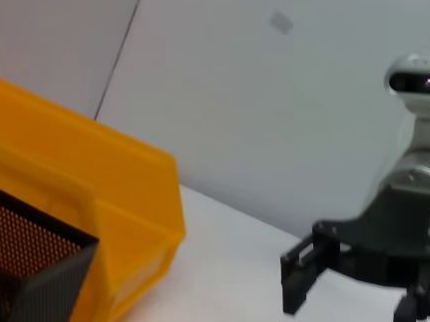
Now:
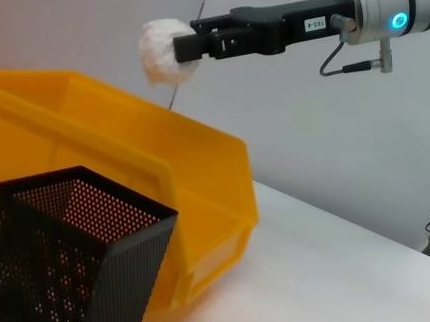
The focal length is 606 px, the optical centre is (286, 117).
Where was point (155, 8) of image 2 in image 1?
[84, 9]
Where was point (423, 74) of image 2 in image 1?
[354, 86]
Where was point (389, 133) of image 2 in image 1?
[320, 142]
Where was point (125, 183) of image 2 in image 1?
[44, 204]
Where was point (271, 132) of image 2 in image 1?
[203, 137]
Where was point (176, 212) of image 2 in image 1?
[97, 240]
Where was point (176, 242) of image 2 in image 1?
[97, 267]
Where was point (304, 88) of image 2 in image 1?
[238, 95]
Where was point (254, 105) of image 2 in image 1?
[187, 110]
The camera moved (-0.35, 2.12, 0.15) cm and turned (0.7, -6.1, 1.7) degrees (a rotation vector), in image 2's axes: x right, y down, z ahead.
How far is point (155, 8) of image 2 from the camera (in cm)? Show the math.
Same point in image 1: (84, 9)
Lens distortion: small
Corrected for the turn = (84, 9) rotated by (-0.7, 6.1, -1.7) degrees = (151, 25)
Disparity in y = 25 - 8 = 17 px
Pixels from centre = 25 - 117 = -92 px
Depth = (focal length * move down - pixels from centre * move ahead) / disparity = (606 * 2.12 - (-92) * 0.15) / 17 = (1284.72 - (-13.8)) / 17 = 1298.52 / 17 = 76.4 cm
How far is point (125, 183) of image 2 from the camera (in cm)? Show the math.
Same point in image 1: (44, 204)
Lens distortion: small
Corrected for the turn = (44, 204) rotated by (-0.7, 6.1, -1.7) degrees = (118, 214)
Disparity in y = 214 - 183 = 31 px
Pixels from centre = 214 - 117 = 97 px
Depth = (focal length * move down - pixels from centre * move ahead) / disparity = (606 * 2.12 - 97 * 0.15) / 31 = (1284.72 - 14.55) / 31 = 1270.17 / 31 = 41.0 cm
